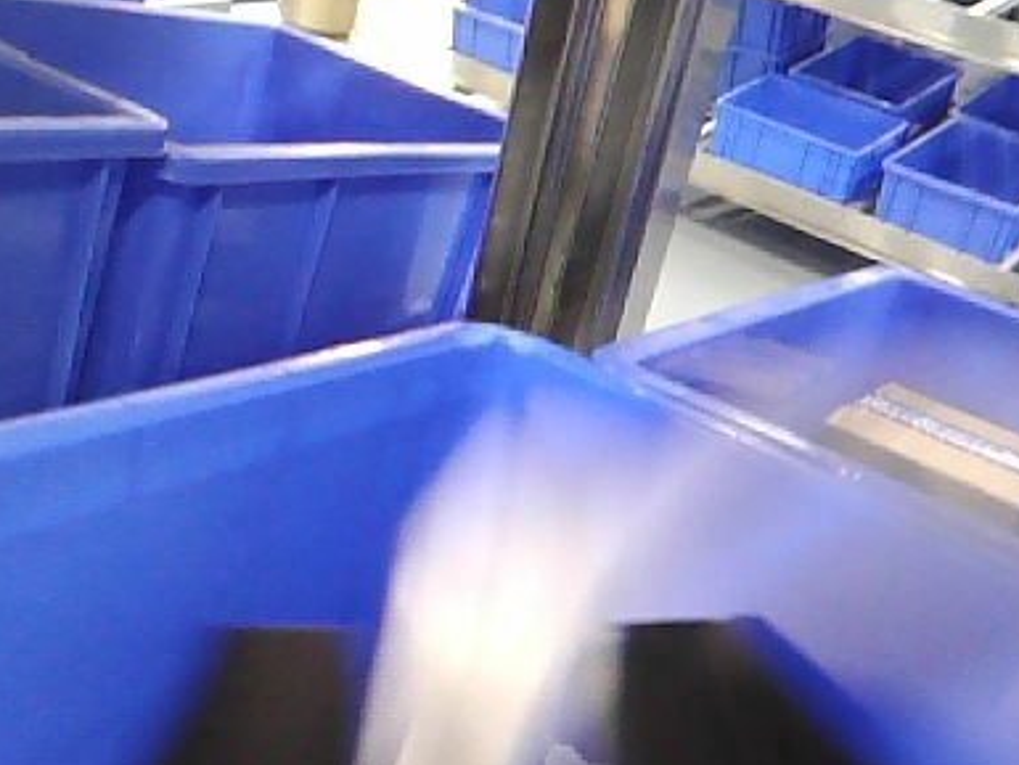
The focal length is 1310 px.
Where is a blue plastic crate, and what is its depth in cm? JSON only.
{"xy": [784, 128], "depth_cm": 240.4}
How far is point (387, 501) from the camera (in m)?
0.476
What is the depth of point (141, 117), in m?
0.606
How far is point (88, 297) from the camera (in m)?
0.630
